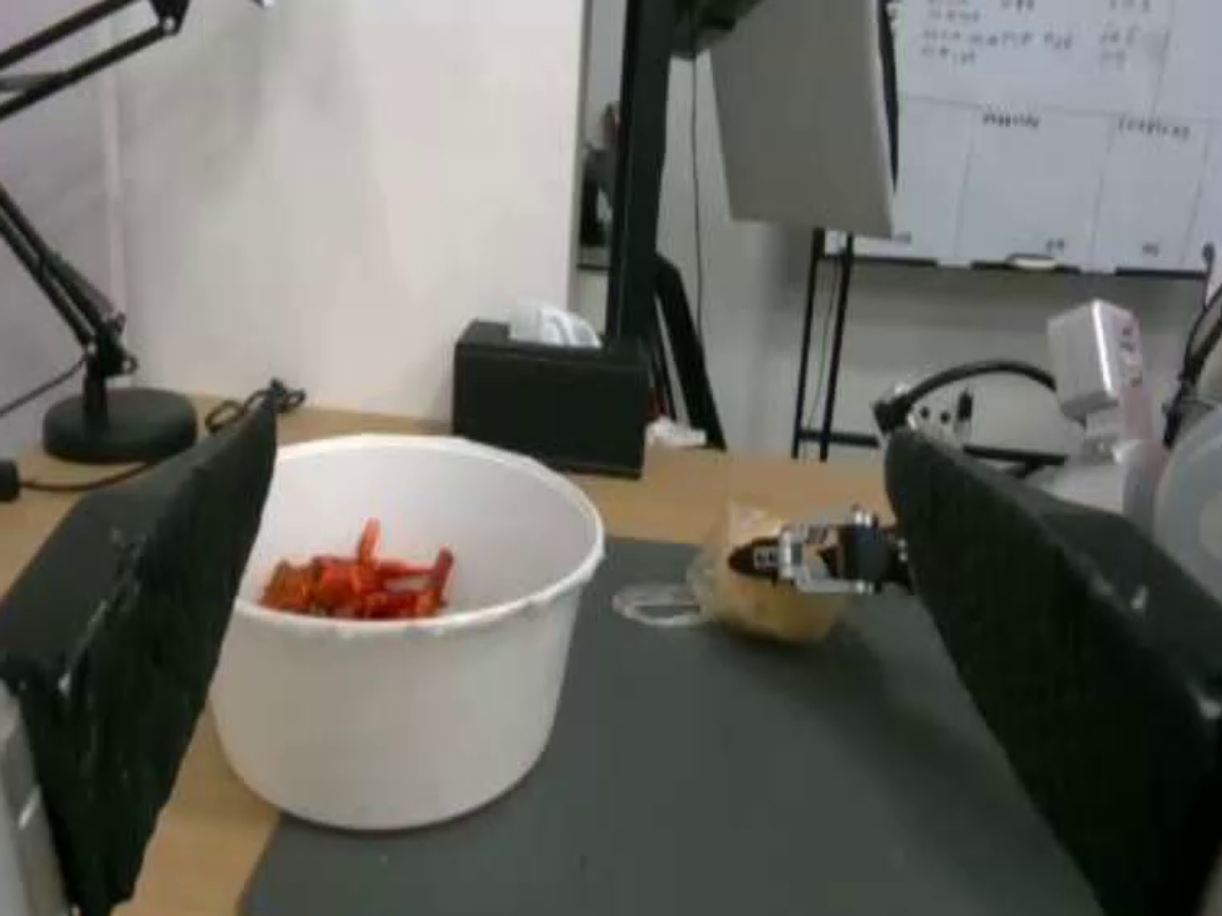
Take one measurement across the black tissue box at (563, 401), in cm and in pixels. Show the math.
True size ≈ 19.4 cm
Edges: (455, 385), (648, 414)
Size in pixels = √((648 − 455)² + (414 − 385)²) = 195 px
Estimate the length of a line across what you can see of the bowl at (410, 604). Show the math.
True size ≈ 21.6 cm
Edges: (346, 828), (459, 440)
Size in pixels = √((459 − 346)² + (828 − 440)²) = 404 px
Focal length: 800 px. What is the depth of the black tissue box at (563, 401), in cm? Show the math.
Distance = focal length × true size ÷ size in pixels = 800 × 19.4 ÷ 195 = 79.6 cm
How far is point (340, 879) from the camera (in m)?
0.352
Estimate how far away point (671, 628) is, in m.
0.551
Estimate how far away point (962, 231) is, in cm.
282.7
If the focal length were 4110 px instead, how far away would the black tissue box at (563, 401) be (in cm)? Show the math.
Distance = focal length × true size ÷ size in pixels = 4110 × 19.4 ÷ 195 = 408.9 cm
